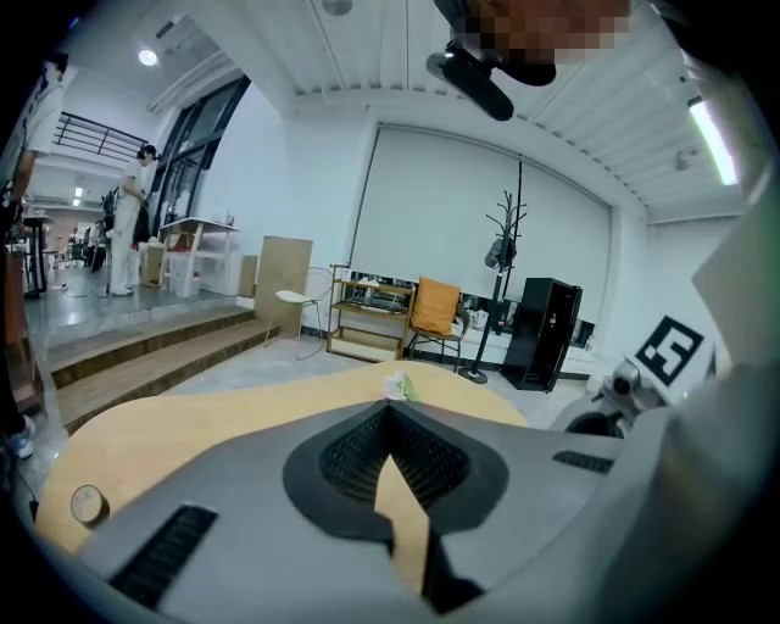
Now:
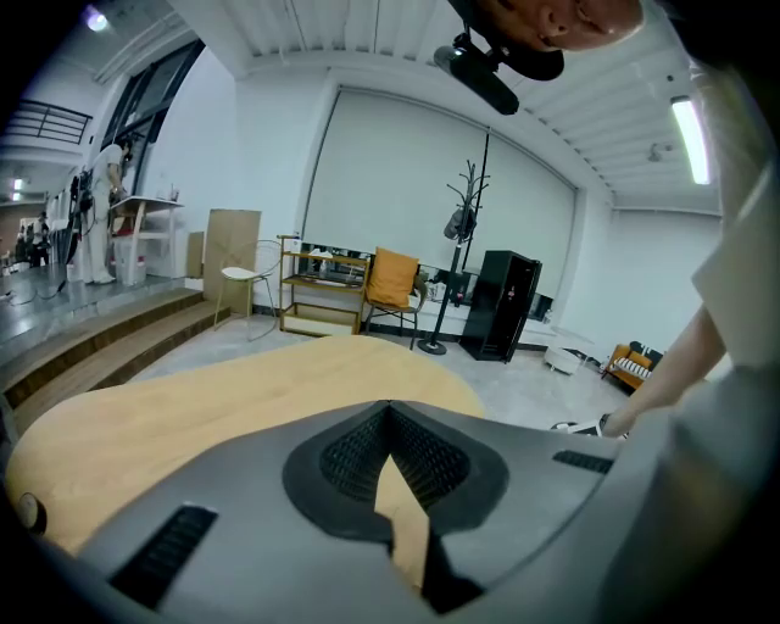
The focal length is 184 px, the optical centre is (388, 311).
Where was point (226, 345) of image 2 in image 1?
[275, 361]
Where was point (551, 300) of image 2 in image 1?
[593, 325]
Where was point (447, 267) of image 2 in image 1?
[489, 295]
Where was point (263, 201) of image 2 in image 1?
[314, 231]
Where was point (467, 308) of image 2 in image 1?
[508, 336]
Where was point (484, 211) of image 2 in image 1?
[522, 239]
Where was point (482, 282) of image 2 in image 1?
[522, 309]
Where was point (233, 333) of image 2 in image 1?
[282, 351]
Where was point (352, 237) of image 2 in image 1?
[398, 267]
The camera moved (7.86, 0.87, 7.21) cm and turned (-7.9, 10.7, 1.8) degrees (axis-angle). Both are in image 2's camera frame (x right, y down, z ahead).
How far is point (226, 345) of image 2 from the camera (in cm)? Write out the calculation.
Same point in image 1: (275, 361)
Lens distortion: too large to triangulate
Depth by eye ≈ 104.4 cm
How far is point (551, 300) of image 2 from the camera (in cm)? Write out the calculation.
Same point in image 1: (593, 325)
Lens distortion: too large to triangulate
Depth by eye ≈ 234.6 cm
